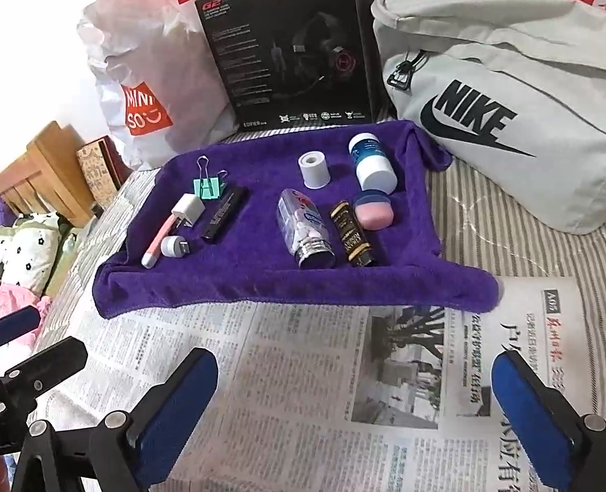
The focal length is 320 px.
| far object the spot at pixel (261, 57) vs the spot at pixel (513, 28) | The spot at pixel (261, 57). |
| the spot at pixel (434, 200) depth value | 30.5 centimeters. |
| the spot at pixel (376, 190) z distance from camera | 29.7 centimeters. |
| the spot at pixel (549, 331) observed depth | 18.2 centimeters. |
| the spot at pixel (341, 20) camera distance | 31.4 centimeters. |
| the spot at pixel (283, 250) camera depth | 30.7 centimeters. |
